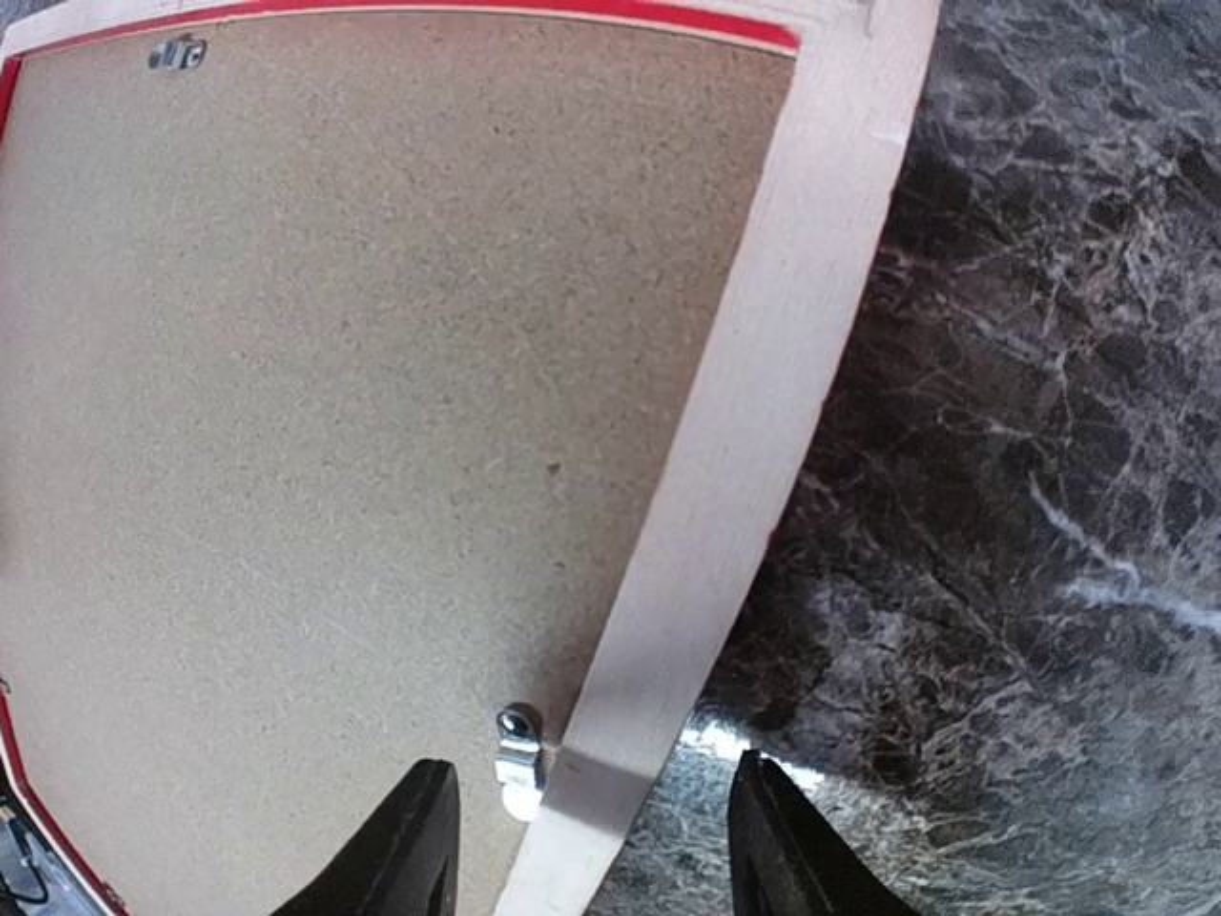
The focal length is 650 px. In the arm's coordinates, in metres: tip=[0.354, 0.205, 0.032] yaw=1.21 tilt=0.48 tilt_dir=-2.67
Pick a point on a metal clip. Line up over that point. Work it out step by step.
Metal clip: at (519, 724)
Where the gripper would land: (629, 741)
Gap right in the image ≈ -0.022 m
Gap up in the image ≈ -0.001 m
Image right, in the arm's axes = (cos(yaw), sin(yaw)) = (cos(1.21), sin(1.21)) = (0.353, 0.936)
Image up, in the arm's axes = (-sin(yaw), cos(yaw)) = (-0.936, 0.353)
Move = gap right × image right + gap up × image up = -0.022 × (0.353, 0.936) + (-0.001) × (-0.936, 0.353) = (-0.007, -0.021) m
Goal = tip + move = (0.354, 0.205) + (-0.007, -0.021) = (0.347, 0.184) m
Length of the move = √((-0.007)² + (-0.021)²) = 0.022 m
Lined up before the move (within 0.02 m)? 0.022 ≥ 0.02, so no
